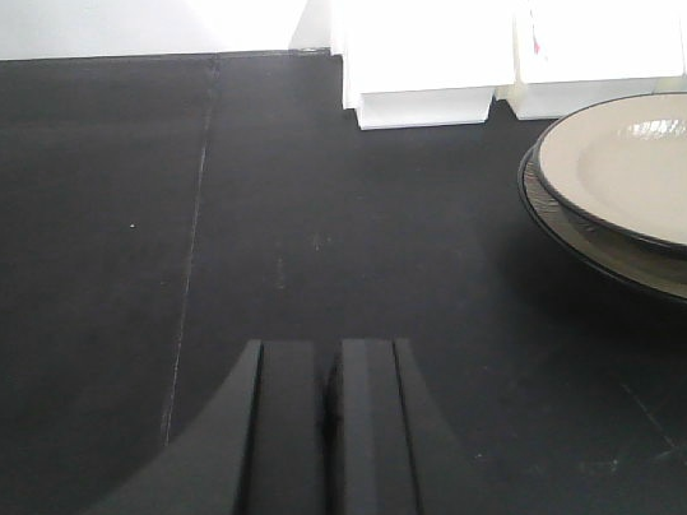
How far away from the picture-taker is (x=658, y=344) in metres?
0.417

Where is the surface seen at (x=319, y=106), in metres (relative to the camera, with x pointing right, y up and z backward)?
(-0.026, 0.161, -0.665)

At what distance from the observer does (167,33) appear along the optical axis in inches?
29.50

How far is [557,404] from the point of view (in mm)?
382

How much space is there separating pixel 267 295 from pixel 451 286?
0.133m

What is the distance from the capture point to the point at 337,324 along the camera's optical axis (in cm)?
43.0

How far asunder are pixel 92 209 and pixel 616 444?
0.424 metres

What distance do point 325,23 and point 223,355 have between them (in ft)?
1.638

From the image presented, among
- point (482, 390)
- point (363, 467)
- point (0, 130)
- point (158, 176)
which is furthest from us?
point (0, 130)

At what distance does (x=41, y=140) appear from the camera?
0.615 meters

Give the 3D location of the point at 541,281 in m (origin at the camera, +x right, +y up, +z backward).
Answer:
(0.142, -0.017, -0.461)

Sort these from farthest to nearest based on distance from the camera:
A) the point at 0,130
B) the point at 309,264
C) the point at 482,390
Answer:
the point at 0,130
the point at 309,264
the point at 482,390

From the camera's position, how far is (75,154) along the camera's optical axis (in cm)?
59.6

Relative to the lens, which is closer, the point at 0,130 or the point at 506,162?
the point at 506,162

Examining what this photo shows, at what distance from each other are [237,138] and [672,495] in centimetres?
45.8

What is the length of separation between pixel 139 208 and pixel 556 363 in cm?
34.7

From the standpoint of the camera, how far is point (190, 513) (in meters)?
0.072

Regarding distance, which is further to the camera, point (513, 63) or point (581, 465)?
point (513, 63)

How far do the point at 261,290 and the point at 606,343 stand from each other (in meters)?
0.233

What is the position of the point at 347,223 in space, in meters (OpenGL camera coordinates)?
(0.003, 0.027, -0.513)

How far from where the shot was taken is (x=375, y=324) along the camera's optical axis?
1.411ft

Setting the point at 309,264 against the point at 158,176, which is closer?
the point at 309,264

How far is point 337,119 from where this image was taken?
2.116 ft
